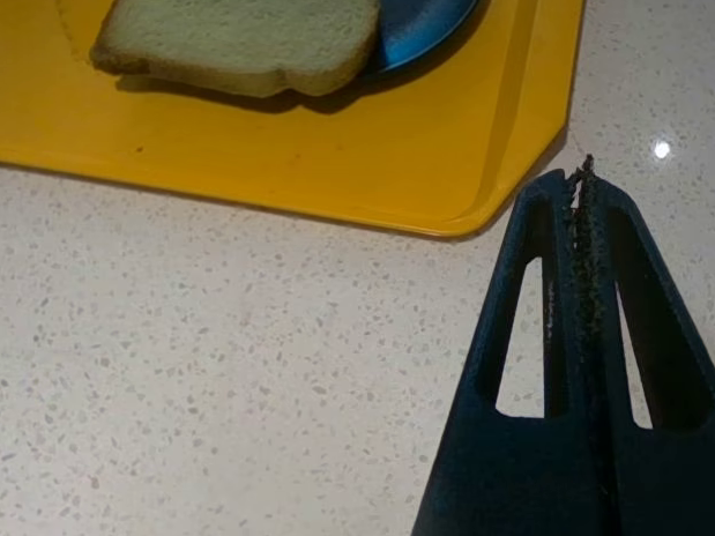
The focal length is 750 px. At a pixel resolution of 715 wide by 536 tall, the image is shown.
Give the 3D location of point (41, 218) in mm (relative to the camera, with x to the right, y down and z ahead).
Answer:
(-153, -25, 406)

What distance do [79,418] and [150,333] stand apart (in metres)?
0.046

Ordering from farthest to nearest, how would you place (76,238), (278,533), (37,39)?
(37,39) → (76,238) → (278,533)

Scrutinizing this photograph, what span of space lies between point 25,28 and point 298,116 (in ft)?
0.568

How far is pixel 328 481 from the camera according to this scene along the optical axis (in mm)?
330

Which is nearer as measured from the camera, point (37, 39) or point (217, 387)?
point (217, 387)

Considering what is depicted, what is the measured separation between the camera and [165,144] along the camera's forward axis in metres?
0.416

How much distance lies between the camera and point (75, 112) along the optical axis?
1.413ft

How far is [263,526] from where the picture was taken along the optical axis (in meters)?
0.326

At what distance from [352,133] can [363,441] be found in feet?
0.537

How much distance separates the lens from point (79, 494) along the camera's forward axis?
34.4cm

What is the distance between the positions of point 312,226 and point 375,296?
0.051m

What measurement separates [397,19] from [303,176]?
0.112 m

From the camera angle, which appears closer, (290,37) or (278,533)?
(278,533)

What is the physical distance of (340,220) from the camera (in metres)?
0.382

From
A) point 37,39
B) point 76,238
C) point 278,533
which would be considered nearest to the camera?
point 278,533

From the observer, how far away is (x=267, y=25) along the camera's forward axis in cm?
40.4

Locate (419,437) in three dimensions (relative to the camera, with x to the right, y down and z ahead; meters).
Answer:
(0.029, 0.074, 0.332)

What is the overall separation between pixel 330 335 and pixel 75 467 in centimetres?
11.9

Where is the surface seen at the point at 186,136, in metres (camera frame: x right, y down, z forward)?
(-0.087, -0.070, 0.417)

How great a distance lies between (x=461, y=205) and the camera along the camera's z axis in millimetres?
379

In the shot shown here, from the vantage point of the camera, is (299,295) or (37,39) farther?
(37,39)

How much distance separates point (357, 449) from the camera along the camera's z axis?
334 mm
